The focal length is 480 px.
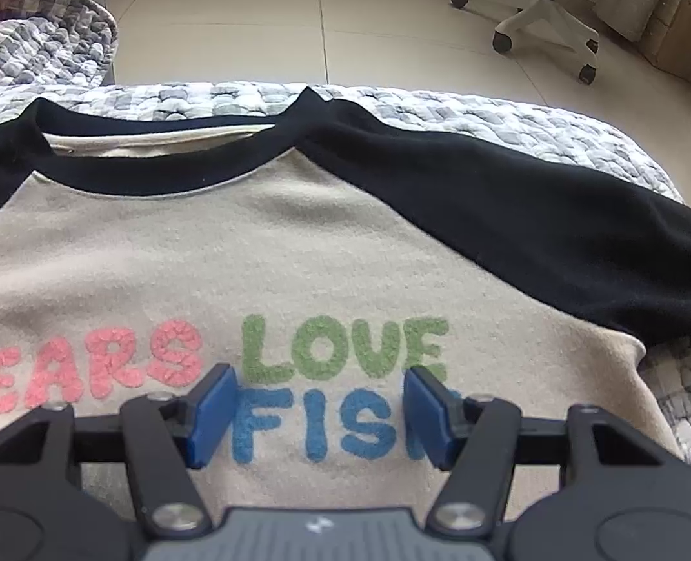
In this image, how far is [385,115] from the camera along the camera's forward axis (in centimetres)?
28.5

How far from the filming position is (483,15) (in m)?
1.501

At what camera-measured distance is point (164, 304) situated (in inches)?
6.82

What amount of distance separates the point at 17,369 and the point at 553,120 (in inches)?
14.16

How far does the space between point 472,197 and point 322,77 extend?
3.112 feet

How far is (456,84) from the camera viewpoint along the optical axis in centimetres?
113.9

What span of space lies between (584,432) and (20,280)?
19.7 cm

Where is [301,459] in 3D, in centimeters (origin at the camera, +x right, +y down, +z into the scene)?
(-1.4, 5.8, 15.0)

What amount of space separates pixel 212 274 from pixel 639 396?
181mm

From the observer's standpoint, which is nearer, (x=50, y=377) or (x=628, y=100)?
(x=50, y=377)

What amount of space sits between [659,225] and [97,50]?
517mm

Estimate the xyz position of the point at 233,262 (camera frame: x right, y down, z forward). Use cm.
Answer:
(-4.5, -0.7, 18.9)

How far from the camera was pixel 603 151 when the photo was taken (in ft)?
0.979

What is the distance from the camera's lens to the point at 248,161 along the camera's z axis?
0.708 feet

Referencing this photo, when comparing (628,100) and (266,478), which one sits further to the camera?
(628,100)

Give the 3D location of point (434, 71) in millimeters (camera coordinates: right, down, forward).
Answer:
(238, -542, 1163)

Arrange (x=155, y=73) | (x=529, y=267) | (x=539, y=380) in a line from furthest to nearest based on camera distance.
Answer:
(x=155, y=73)
(x=529, y=267)
(x=539, y=380)

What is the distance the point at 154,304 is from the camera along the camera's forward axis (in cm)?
17.2

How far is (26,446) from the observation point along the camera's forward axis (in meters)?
0.076

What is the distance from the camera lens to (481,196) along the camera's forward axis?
0.718 feet

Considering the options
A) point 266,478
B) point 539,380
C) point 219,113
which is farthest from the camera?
point 219,113

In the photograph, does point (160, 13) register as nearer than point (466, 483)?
No

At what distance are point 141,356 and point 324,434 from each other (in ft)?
0.230
